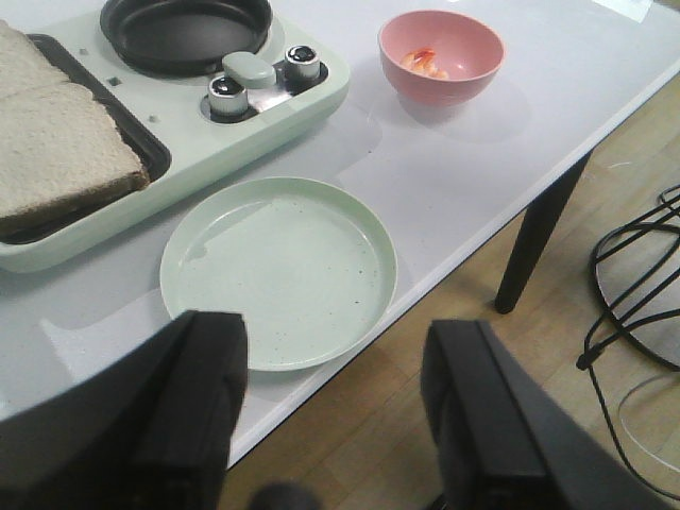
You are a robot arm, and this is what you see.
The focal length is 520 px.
Q1. Tell me how far into the scene pixel <377, 394> sits, measured from the camera. I need it in mm.
A1. 1182 mm

Q2. Tell me how far into the scene pixel <182, 26> sits, measured from the camera. I need it in mm.
A2. 559 mm

Q3. Tell me how far into the scene pixel <493, 113> sits, measured from the camera. I need it in mm.
A3. 581 mm

Q4. Tell me how far into the scene pixel <121, 363> sits, measured from the camera. I need it in mm.
A4. 88 mm

Q5. Tell me how far into the scene pixel <564, 319> sits, measured from the camera. I need it in mm.
A5. 1321 mm

Q6. Tell me how far into the scene pixel <434, 302> sits, measured from the camera. I need it in mm.
A6. 1339 mm

